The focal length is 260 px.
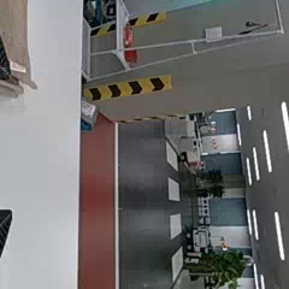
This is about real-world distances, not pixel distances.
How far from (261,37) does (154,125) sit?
147.64 inches

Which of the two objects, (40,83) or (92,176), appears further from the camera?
(92,176)

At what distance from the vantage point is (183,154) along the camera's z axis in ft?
30.889

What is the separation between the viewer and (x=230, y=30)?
2.142 m

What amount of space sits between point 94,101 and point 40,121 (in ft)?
6.843

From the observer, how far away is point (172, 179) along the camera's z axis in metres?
7.404

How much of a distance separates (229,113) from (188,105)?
36.031ft

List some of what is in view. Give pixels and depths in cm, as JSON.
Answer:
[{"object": "towel", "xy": [13, 30], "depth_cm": 33.1}]

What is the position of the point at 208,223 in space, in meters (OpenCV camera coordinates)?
(3.165, 3.943, 13.481)

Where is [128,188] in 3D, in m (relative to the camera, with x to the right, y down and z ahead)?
(-0.228, 0.594, 3.535)

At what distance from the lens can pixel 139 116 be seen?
112.69 inches

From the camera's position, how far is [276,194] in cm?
779.9

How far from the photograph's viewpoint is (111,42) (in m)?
2.387

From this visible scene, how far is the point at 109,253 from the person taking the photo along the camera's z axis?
8.895 feet

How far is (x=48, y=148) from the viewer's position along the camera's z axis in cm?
42.9

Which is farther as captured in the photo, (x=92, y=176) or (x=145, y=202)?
(x=145, y=202)

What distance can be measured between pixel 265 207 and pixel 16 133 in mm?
10385

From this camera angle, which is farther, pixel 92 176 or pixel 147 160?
pixel 147 160
